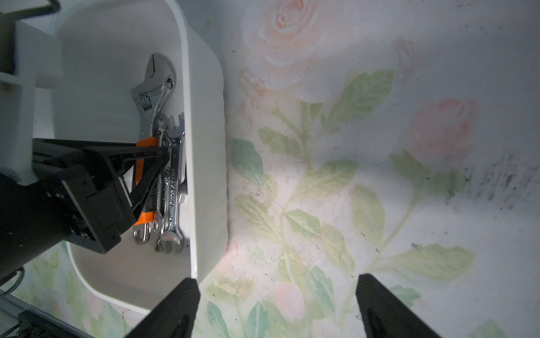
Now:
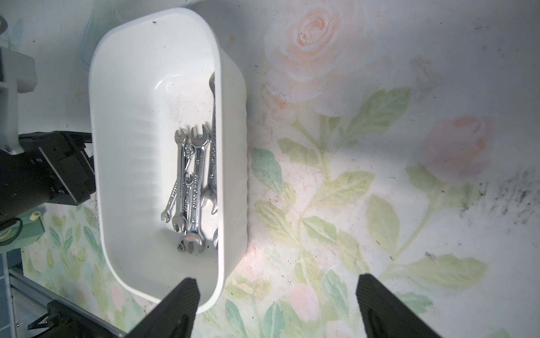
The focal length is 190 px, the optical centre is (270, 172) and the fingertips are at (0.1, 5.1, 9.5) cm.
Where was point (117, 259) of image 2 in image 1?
[85, 264]
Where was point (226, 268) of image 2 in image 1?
[200, 268]
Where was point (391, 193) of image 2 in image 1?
[375, 182]
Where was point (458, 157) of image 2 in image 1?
[443, 142]
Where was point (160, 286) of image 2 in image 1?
[135, 291]
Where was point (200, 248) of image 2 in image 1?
[178, 248]
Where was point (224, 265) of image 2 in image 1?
[198, 266]
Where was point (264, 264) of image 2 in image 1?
[246, 262]
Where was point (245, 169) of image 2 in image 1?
[224, 161]
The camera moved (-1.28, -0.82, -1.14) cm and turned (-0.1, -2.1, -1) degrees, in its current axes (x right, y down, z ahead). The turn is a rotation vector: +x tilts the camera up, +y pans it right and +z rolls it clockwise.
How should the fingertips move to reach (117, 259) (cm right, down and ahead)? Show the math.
In image 1: (85, 264)
Lens distortion: small
Without the rotation = (85, 264) rotated by (0.1, 2.1, 1) degrees = (97, 257)
Disparity in x = 97 - 117 = -20 px
Pixels from centre = 97 - 270 = -173 px
Depth = (focal length · move right - pixels from centre · move ahead) / disparity = (190 · (-1.28) - (-173) · (-1.14)) / (-20) = (-243.2 - 197.22) / (-20) = -440.42 / (-20) = 22.0 cm
Right of the camera ≈ -17.9 cm
Down from the camera ≈ 9.4 cm
Offset = (right, down, depth) - fingertips = (-17.9, 9.4, 22.0) - (0.1, 5.1, 9.5) = (-18.0, 4.3, 12.5) cm
Would closing now pinch that exact spot? no
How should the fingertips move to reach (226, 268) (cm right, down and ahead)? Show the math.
In image 1: (200, 268)
Lens distortion: small
Without the rotation = (200, 268) rotated by (0.1, 2.1, 1) degrees = (206, 265)
Disparity in x = 206 - 226 = -20 px
Pixels from centre = 206 - 270 = -64 px
Depth = (focal length · move right - pixels from centre · move ahead) / disparity = (190 · (-1.28) - (-64) · (-1.14)) / (-20) = (-243.2 - 72.96) / (-20) = -316.16 / (-20) = 15.8 cm
Right of the camera ≈ -3.7 cm
Down from the camera ≈ 7.4 cm
Offset = (right, down, depth) - fingertips = (-3.7, 7.4, 15.8) - (0.1, 5.1, 9.5) = (-3.8, 2.3, 6.3) cm
Would closing now pinch that exact spot? no
